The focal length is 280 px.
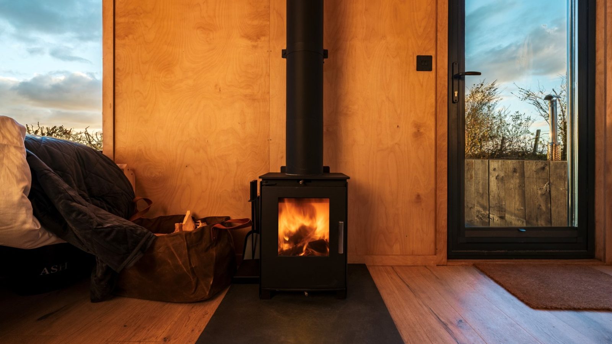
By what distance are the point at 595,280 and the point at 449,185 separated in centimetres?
89

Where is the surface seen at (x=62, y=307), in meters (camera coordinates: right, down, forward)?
(-1.07, 0.60, 1.23)

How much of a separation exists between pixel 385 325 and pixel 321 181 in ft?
2.13

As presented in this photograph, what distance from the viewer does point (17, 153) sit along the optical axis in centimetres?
103

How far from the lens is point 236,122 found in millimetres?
1798

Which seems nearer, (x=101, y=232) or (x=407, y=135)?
(x=101, y=232)

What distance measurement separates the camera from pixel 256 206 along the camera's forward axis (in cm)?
156

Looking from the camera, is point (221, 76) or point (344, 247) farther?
point (221, 76)

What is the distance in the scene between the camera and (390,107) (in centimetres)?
179

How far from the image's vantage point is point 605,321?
1.17 m

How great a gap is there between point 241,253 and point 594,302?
6.06ft

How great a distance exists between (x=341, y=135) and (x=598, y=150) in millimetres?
1762

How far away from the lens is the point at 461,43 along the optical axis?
73.8 inches

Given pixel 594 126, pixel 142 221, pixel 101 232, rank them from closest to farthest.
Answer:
pixel 101 232, pixel 142 221, pixel 594 126

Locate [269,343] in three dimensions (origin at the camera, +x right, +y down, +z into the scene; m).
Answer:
(-0.13, 0.61, 1.00)

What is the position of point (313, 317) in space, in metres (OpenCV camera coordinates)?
(0.03, 0.61, 1.17)

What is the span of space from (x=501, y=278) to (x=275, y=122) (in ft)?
5.25

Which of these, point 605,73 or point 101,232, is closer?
point 101,232

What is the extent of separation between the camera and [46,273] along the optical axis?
1333mm

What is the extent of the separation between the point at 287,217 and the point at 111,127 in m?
1.32

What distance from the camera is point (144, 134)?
1.80m

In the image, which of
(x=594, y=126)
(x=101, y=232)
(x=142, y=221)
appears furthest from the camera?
(x=594, y=126)

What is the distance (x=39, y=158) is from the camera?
1.19m
